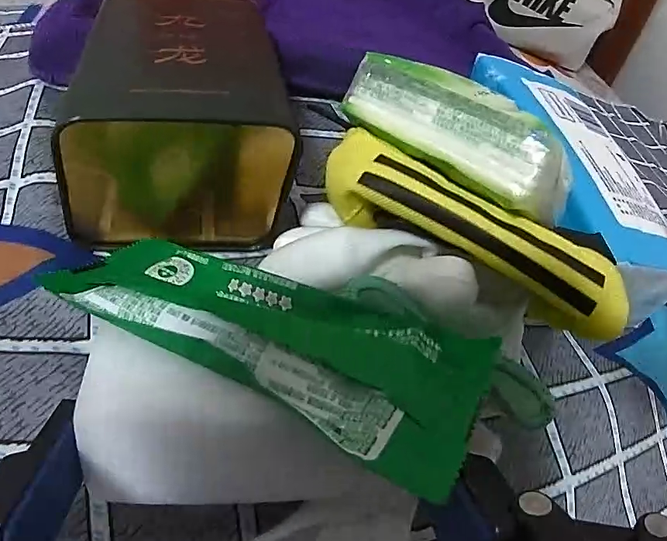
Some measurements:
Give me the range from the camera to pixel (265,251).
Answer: 7.4 in
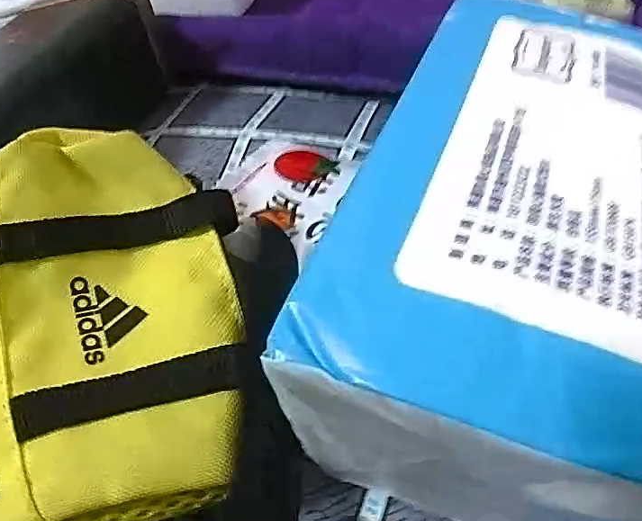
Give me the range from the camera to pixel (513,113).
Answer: 4.8 in
